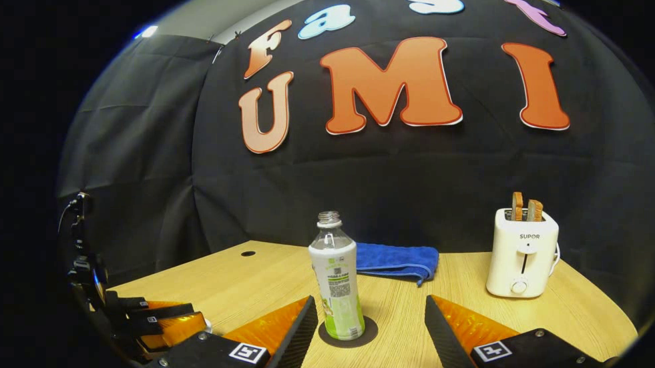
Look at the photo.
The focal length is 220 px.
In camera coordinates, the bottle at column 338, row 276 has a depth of 8 inches.
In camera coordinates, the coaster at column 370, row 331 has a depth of 9 inches.
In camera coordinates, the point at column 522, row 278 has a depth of 8 inches.
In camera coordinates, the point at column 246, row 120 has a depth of 27 inches.
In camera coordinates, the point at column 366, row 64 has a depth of 18 inches.
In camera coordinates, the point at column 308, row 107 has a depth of 22 inches.
